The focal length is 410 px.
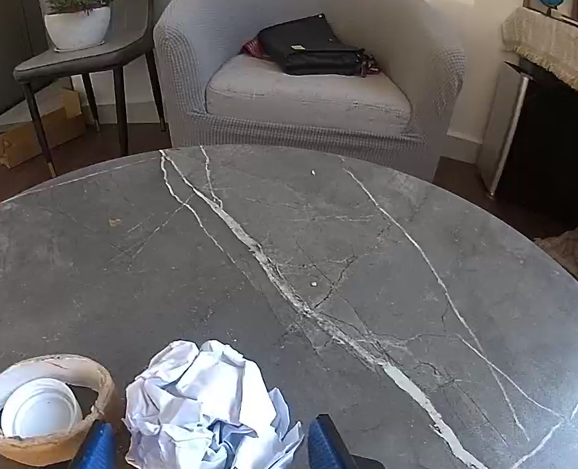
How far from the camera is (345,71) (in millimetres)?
1025

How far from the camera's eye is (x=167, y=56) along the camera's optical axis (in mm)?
827

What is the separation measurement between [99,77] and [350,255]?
64.81 inches

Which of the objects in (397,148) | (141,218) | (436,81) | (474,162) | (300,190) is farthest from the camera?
(474,162)

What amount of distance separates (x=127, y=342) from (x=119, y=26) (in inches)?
55.23

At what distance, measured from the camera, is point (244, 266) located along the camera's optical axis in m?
0.194

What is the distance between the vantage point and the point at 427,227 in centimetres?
23.5

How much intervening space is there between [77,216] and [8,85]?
2.498 meters

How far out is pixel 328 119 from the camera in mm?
909

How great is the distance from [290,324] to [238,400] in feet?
0.225

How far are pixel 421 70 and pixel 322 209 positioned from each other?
0.796 metres

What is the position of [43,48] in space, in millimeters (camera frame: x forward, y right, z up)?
(2181, -1529, 1357)

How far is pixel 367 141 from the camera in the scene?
0.935m

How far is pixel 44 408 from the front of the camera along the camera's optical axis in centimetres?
11.5

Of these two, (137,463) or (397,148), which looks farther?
(397,148)

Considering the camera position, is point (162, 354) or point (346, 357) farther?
point (346, 357)

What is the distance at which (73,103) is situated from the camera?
1478mm

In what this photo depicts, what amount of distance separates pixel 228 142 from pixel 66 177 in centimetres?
72.5

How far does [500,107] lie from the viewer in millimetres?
1270

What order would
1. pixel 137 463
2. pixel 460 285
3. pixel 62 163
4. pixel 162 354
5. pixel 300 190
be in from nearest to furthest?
pixel 137 463 < pixel 162 354 < pixel 460 285 < pixel 300 190 < pixel 62 163

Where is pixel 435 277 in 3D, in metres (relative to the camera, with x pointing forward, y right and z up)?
(0.201, 0.076, -0.019)

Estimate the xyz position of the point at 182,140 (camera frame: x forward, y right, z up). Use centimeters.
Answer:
(98.7, -25.6, 24.2)

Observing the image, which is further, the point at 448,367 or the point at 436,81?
the point at 436,81
